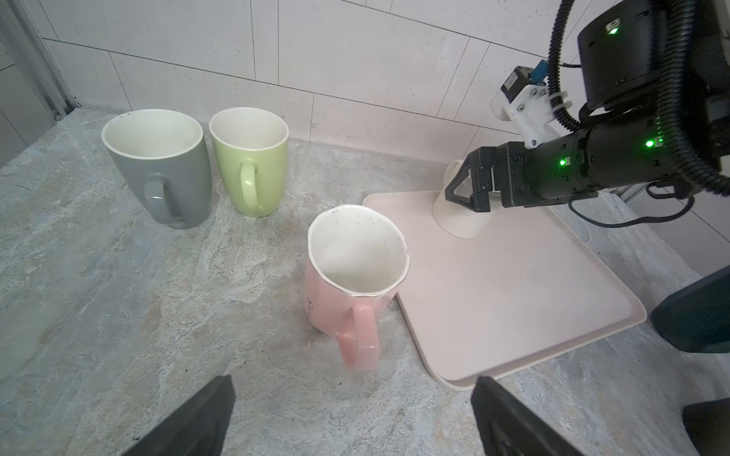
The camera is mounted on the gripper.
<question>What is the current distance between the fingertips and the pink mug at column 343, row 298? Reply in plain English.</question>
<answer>From the end effector fingertips to the pink mug at column 343, row 298 it is 87 millimeters.</answer>
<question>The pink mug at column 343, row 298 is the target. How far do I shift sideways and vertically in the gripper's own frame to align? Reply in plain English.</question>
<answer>Aligning the claw with the pink mug at column 343, row 298 in the gripper frame takes 8 millimeters to the left and 29 millimeters down.</answer>
